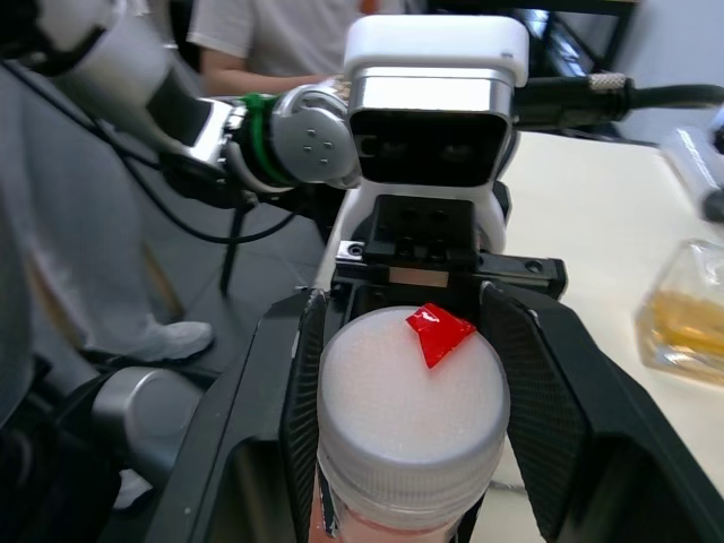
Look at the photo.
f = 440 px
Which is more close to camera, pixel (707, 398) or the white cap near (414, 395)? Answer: white cap near (414, 395)
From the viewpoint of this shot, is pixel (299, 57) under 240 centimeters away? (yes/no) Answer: Yes
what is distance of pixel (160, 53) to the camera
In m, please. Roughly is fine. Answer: 0.27
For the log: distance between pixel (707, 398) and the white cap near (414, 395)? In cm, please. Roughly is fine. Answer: 34
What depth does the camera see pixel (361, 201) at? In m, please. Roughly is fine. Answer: 0.15
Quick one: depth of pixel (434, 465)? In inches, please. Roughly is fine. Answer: 3
